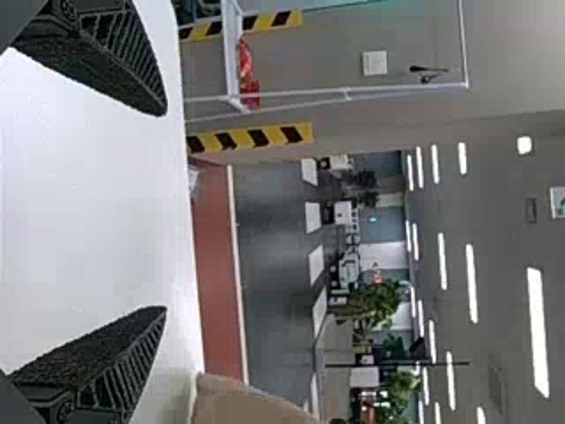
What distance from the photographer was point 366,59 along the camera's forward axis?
1.988m

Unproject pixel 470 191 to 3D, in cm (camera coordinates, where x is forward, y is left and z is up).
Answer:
(571.9, -293.7, 31.8)

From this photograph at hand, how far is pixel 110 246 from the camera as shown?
39.9 cm

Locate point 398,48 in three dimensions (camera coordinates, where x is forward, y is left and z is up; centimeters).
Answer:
(196.2, -61.1, 86.4)

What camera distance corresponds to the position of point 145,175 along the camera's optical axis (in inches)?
18.44

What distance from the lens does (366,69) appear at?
1.991 metres

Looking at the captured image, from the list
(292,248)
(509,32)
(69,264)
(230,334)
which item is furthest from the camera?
(292,248)

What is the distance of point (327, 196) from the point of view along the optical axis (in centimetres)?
894.6

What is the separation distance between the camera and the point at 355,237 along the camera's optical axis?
30.247 ft

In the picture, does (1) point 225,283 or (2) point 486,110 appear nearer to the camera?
(2) point 486,110

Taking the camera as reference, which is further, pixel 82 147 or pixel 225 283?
pixel 225 283

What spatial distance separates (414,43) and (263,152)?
1084 mm

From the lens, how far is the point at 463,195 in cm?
611.7

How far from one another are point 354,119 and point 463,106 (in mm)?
565

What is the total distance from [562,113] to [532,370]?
10.495ft

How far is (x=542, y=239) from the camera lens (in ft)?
11.127

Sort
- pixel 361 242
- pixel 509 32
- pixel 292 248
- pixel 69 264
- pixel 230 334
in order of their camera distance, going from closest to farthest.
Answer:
1. pixel 69 264
2. pixel 509 32
3. pixel 230 334
4. pixel 292 248
5. pixel 361 242

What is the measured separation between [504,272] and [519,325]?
0.687m

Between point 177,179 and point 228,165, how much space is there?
266.5cm

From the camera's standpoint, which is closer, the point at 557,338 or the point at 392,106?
the point at 392,106

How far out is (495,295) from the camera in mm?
4869

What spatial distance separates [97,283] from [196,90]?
6.581 ft

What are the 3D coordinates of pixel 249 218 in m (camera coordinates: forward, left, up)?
(3.674, 0.300, -0.058)
